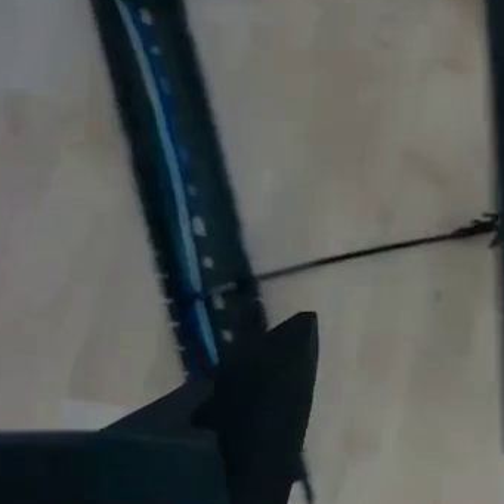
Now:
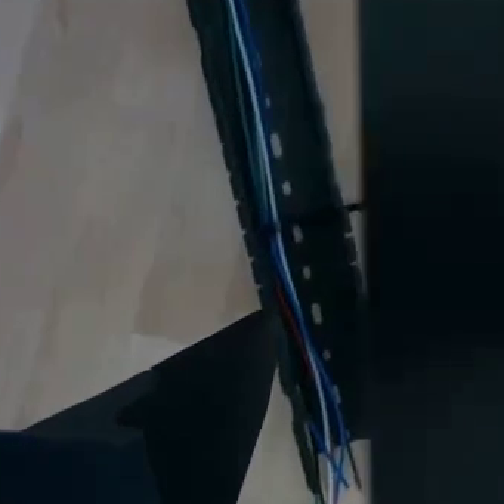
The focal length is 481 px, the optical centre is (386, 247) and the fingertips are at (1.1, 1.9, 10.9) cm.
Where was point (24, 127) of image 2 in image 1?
out of view
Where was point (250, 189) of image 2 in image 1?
[174, 266]
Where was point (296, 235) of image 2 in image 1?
[217, 303]
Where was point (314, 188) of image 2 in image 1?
[229, 262]
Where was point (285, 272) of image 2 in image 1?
[208, 334]
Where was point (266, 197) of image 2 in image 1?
[188, 272]
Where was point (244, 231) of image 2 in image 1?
[169, 300]
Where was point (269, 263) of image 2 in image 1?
[192, 328]
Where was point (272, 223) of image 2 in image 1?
[195, 294]
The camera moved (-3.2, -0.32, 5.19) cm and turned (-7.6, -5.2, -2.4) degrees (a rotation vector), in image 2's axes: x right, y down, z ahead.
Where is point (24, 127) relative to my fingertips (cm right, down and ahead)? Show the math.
In image 1: out of view, so can't triangulate
Depth ≈ 24.6 cm
Right of the camera ≈ -18.8 cm
Down from the camera ≈ -6.2 cm
From the fingertips = (right, down, depth) - fingertips = (-18.8, -6.2, 24.6) - (1.1, 1.9, 10.9) = (-19.9, -8.1, 13.7) cm
Between the fingers? no
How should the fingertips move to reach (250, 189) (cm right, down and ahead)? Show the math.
In image 1: (174, 266)
Lens distortion: small
Without the rotation = (174, 266) rotated by (7.6, 5.2, 2.4) degrees = (224, 195)
Shift in x = 224 - 250 = -26 px
Pixels from centre = 224 - 386 = -162 px
Depth = (focal length × move right - pixels from centre × move ahead) / shift = (481 × (-3.2) - (-162) × 5.19) / (-26) = (-1539.2 - (-840.78)) / (-26) = -698.42 / (-26) = 26.9 cm
Right of the camera = (x - centre x) × depth / focal length = (250 - 386) × 26.9 / 481 = -7.6 cm
Down from the camera = (y - centre y) × depth / focal length = (189 - 247) × 26.9 / 481 = -3.2 cm
From the fingertips = (right, down, depth) - fingertips = (-7.6, -3.2, 26.9) - (1.1, 1.9, 10.9) = (-8.7, -5.1, 16.0) cm
Between the fingers? no
